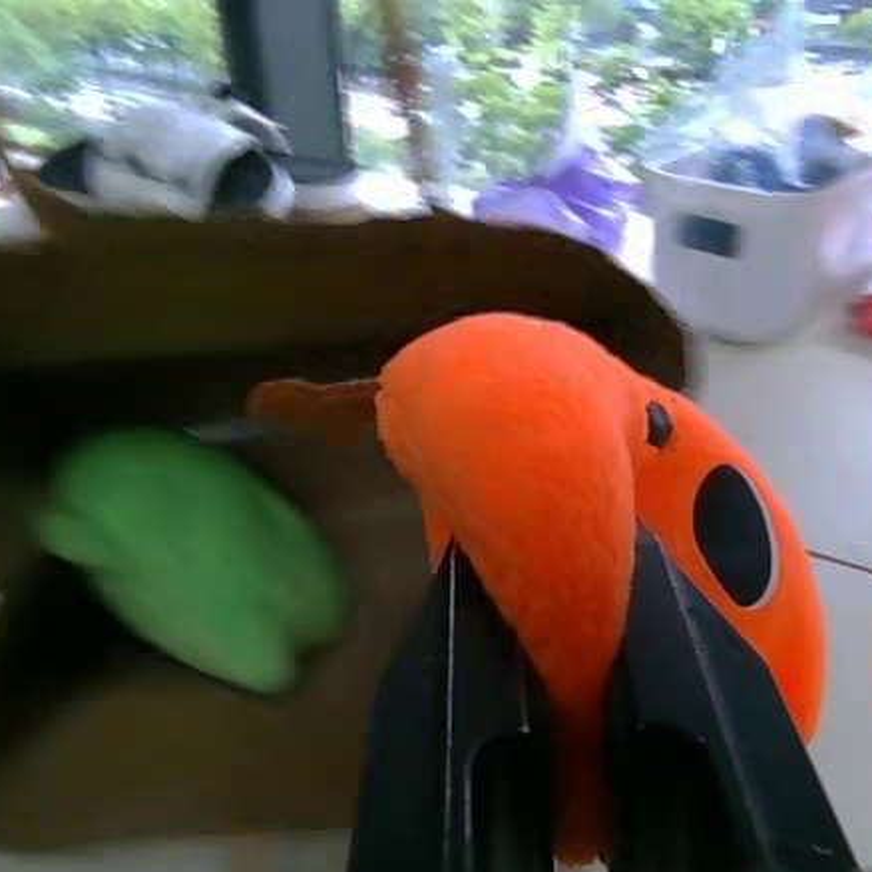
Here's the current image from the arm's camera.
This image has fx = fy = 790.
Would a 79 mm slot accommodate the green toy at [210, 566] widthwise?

yes

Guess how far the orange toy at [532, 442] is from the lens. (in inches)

Around 2.8 in.

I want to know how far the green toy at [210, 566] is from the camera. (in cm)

The camera is 21.9 cm from the green toy at [210, 566].

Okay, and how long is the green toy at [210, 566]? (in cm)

Estimated 8.8 cm.

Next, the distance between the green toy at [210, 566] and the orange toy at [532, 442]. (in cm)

I'd say 17.0 cm.

